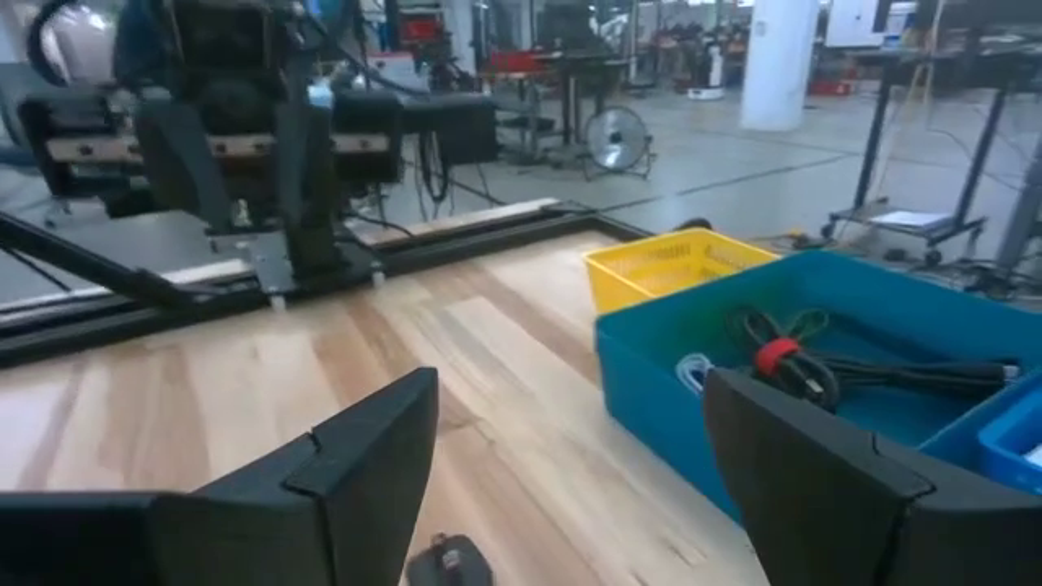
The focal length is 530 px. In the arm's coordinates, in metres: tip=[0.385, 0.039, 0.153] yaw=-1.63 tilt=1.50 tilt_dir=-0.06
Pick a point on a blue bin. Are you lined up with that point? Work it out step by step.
Blue bin: at (909, 319)
Going straight down, the gripper lands: below the image
Gap right in the image ≈ 0.286 m
Gap up in the image ≈ 0.271 m
Image right, in the arm's axes = (cos(yaw), sin(yaw)) = (cos(-1.63), sin(-1.63)) = (-0.059, -0.998)
Image up, in the arm's axes = (-sin(yaw), cos(yaw)) = (0.998, -0.059)
Move = gap right × image right + gap up × image up = 0.286 × (-0.059, -0.998) + 0.271 × (0.998, -0.059) = (0.254, -0.301) m
Goal = tip + move = (0.385, 0.039) + (0.254, -0.301) = (0.639, -0.262) m
Distance to move = √(0.254² + (-0.301)²) = 0.394 m
Lined up (within 0.02 m)? 0.394 ≥ 0.02, so no
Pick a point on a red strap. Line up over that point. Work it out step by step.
Red strap: at (779, 347)
Going straight down, the gripper lands: below the image
Gap right in the image ≈ 0.167 m
Gap up in the image ≈ 0.230 m
Image right, in the arm's axes = (cos(yaw), sin(yaw)) = (cos(-1.63), sin(-1.63)) = (-0.059, -0.998)
Image up, in the arm's axes = (-sin(yaw), cos(yaw)) = (0.998, -0.059)
Move = gap right × image right + gap up × image up = 0.167 × (-0.059, -0.998) + 0.230 × (0.998, -0.059) = (0.220, -0.180) m
Goal = tip + move = (0.385, 0.039) + (0.220, -0.180) = (0.605, -0.141) m
Distance to move = √(0.220² + (-0.180)²) = 0.284 m
Lined up to begin with (within 0.02 m)? 0.284 ≥ 0.02, so no
